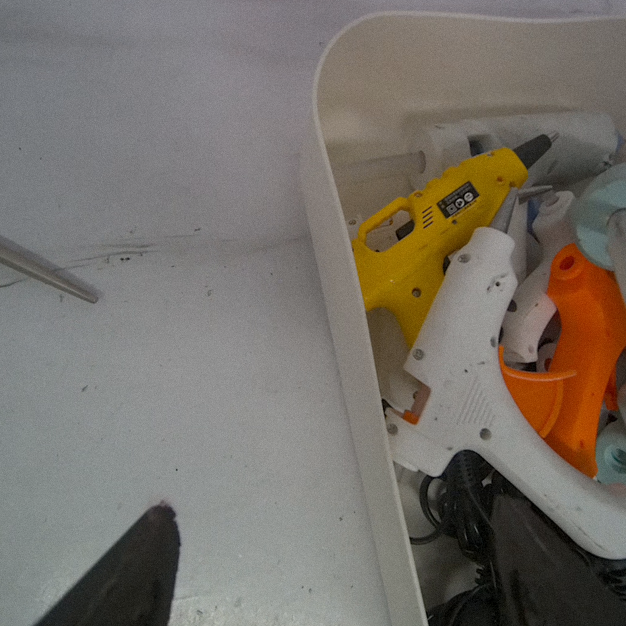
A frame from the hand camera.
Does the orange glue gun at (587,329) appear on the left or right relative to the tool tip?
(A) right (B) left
(A) right
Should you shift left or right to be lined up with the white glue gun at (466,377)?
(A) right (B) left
(A) right
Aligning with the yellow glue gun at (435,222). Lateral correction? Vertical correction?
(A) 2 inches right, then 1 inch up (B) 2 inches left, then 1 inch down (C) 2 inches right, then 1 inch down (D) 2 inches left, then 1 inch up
(A) 2 inches right, then 1 inch up
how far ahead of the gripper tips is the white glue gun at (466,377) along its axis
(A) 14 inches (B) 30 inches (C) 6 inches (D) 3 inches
(D) 3 inches
